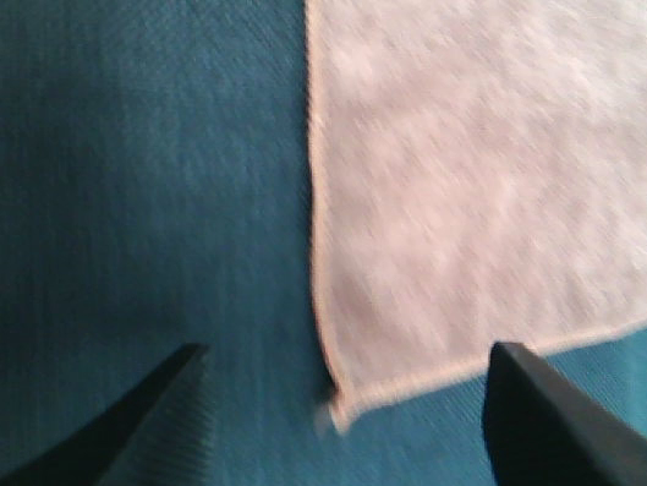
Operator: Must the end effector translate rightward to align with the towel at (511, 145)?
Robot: yes
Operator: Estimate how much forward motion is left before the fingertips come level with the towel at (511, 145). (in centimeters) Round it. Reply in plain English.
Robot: The approach depth from the fingertips to the towel at (511, 145) is about 11 centimeters.
